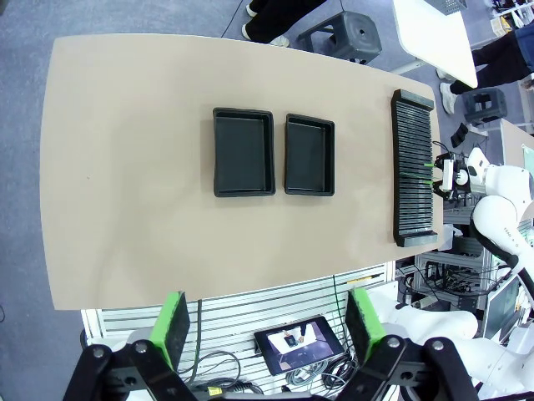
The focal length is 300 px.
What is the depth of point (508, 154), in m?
1.309
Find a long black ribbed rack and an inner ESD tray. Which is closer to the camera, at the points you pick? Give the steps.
Long black ribbed rack: pixel (410, 109), depth ≈ 85.6 cm
Inner ESD tray: pixel (244, 131), depth ≈ 66.3 cm
Comparison: 66.3 < 85.6
Closer: inner ESD tray
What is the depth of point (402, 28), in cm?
89.9
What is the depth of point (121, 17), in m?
1.257
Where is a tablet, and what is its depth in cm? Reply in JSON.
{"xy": [294, 346], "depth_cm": 81.5}
